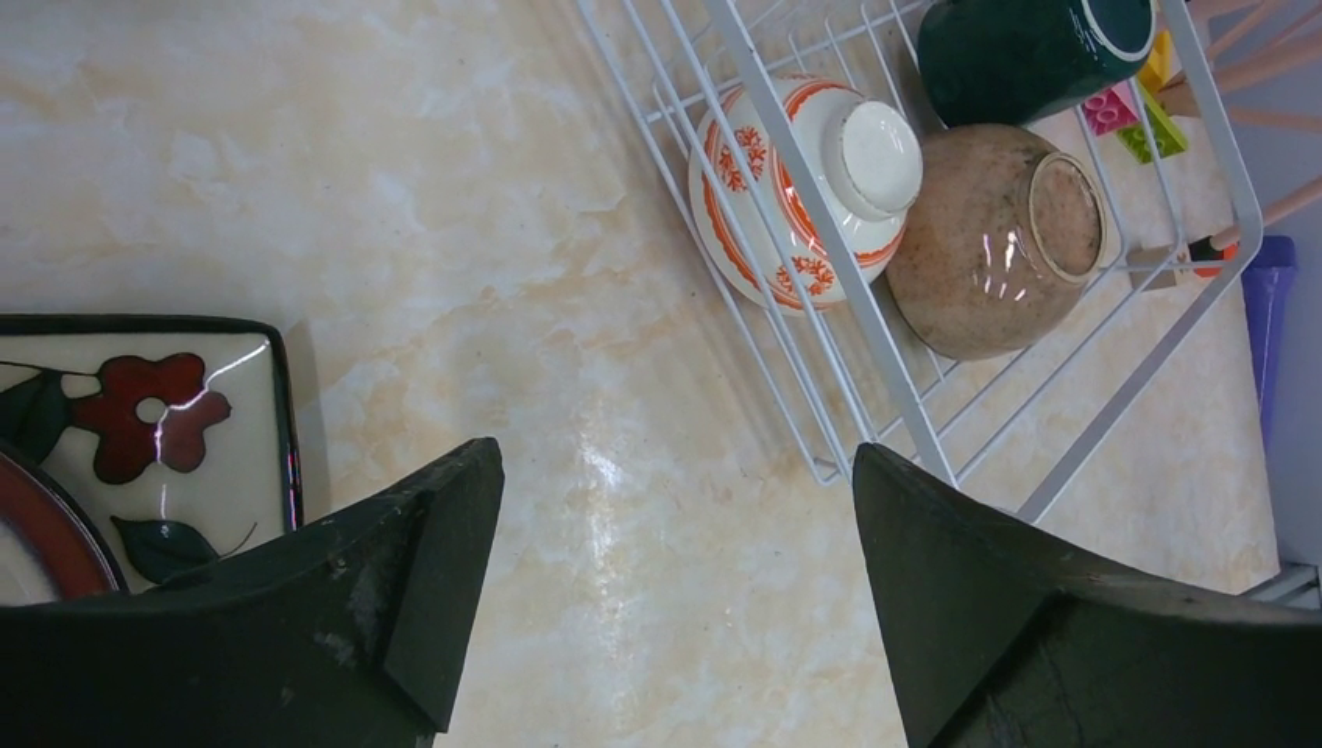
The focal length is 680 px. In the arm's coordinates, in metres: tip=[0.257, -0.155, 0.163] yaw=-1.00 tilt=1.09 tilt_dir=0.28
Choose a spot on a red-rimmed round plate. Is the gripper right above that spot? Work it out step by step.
Red-rimmed round plate: at (56, 568)
Spot straight below the gripper: (496, 465)
Offset right in the image ~ -0.130 m
Offset up in the image ~ -0.031 m
Image right, in the arm's axes = (cos(yaw), sin(yaw)) = (cos(-1.00), sin(-1.00)) = (0.540, -0.841)
Image up, in the arm's axes = (-sin(yaw), cos(yaw)) = (0.841, 0.540)
Move = offset right * image right + offset up * image up = -0.130 * (0.540, -0.841) + (-0.031) * (0.841, 0.540) = (-0.096, 0.093) m
Goal = tip + move = (0.257, -0.155) + (-0.096, 0.093) = (0.161, -0.062) m
Length of the move = sqrt((-0.096)**2 + 0.093**2) = 0.134 m
Lined up (within 0.02 m)? 0.134 >= 0.02, so no
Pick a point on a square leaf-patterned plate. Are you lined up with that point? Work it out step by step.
Square leaf-patterned plate: at (144, 398)
Spot straight below the gripper: (496, 465)
Offset right in the image ~ -0.117 m
Offset up in the image ~ 0.019 m
Image right, in the arm's axes = (cos(yaw), sin(yaw)) = (cos(-1.00), sin(-1.00)) = (0.540, -0.841)
Image up, in the arm's axes = (-sin(yaw), cos(yaw)) = (0.841, 0.540)
Move = offset right * image right + offset up * image up = -0.117 * (0.540, -0.841) + 0.019 * (0.841, 0.540) = (-0.047, 0.109) m
Goal = tip + move = (0.257, -0.155) + (-0.047, 0.109) = (0.210, -0.046) m
Length of the move = sqrt((-0.047)**2 + 0.109**2) = 0.119 m
Lined up (within 0.02 m)? 0.119 >= 0.02, so no
